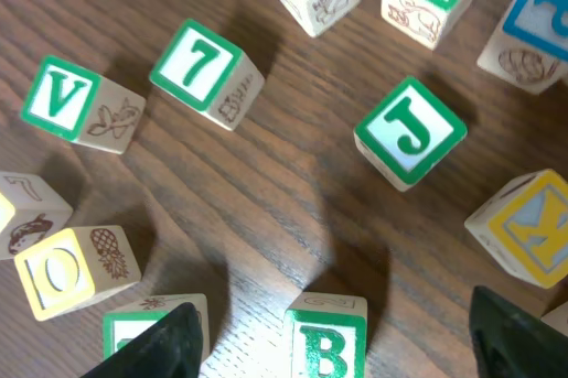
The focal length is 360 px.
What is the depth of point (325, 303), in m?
0.14
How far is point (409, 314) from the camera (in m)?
0.15
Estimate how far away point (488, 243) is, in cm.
13.9
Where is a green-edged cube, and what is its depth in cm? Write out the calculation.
Location: (411, 130)
Opposite edges: (380, 105), (437, 162)
Apparent size = √((437 - 380)² + (162 - 105)²) = 81 px
Real size ≈ 2.9 cm
Distance = focal length × real size / apparent size = 360 × 2.9 / 81 = 12.9 cm
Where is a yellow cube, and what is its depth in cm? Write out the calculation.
Location: (78, 266)
Opposite edges: (62, 230), (91, 303)
Apparent size = √((91 - 62)² + (303 - 230)²) = 79 px
Real size ≈ 3.2 cm
Distance = focal length × real size / apparent size = 360 × 3.2 / 79 = 14.6 cm
